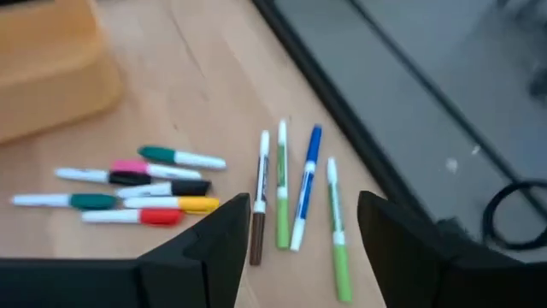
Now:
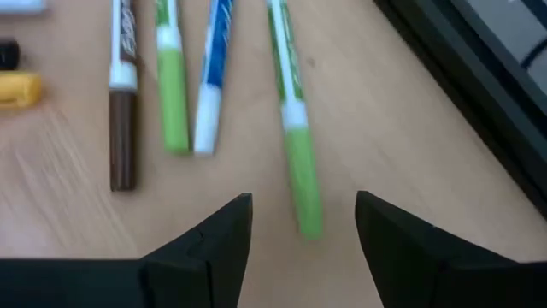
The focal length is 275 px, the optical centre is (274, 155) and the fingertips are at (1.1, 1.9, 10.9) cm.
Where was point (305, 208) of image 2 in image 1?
[343, 288]
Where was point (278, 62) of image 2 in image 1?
[332, 212]
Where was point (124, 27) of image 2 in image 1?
[264, 185]
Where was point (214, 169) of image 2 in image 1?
[297, 261]
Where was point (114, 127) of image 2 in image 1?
[253, 232]
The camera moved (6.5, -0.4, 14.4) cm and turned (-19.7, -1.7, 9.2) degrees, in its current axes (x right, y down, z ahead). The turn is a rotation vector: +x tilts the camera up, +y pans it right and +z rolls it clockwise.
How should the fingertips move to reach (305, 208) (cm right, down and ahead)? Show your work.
Match in image 1: (343, 288)
Lens distortion: small
With the camera's turn undone = (343, 288) rotated by (19.7, 1.7, -9.2) degrees = (357, 174)
Disparity in x = 357 - 305 = 52 px
Pixels from centre = 357 - 274 = 83 px
Depth = (focal length · move right - pixels from centre · move ahead) / disparity = (275 · 6.5 - 83 · 14.4) / 52 = (1787.5 - 1195.2) / 52 = 592.3 / 52 = 11.4 cm
Right of the camera = (x - centre x) · depth / focal length = (305 - 274) · 11.4 / 275 = 1.3 cm
Down from the camera = (y - centre y) · depth / focal length = (208 - 155) · 11.4 / 275 = 2.2 cm
Offset = (right, down, depth) - fingertips = (1.3, 2.2, 11.4) - (1.1, 1.9, 10.9) = (0.2, 0.3, 0.5) cm
Between the fingers? yes
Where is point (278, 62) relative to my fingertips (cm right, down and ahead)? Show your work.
Match in image 1: (332, 212)
Lens distortion: small
With the camera's turn undone = (332, 212) rotated by (19.7, 1.7, -9.2) degrees = (341, 106)
Disparity in x = 341 - 278 = 63 px
Pixels from centre = 341 - 274 = 67 px
Depth = (focal length · move right - pixels from centre · move ahead) / disparity = (275 · 6.5 - 67 · 14.4) / 63 = (1787.5 - 964.8) / 63 = 822.7 / 63 = 13.1 cm
Right of the camera = (x - centre x) · depth / focal length = (278 - 274) · 13.1 / 275 = 0.2 cm
Down from the camera = (y - centre y) · depth / focal length = (62 - 155) · 13.1 / 275 = -4.4 cm
Offset = (right, down, depth) - fingertips = (0.2, -4.4, 13.1) - (1.1, 1.9, 10.9) = (-0.9, -6.3, 2.2) cm
Between the fingers? no
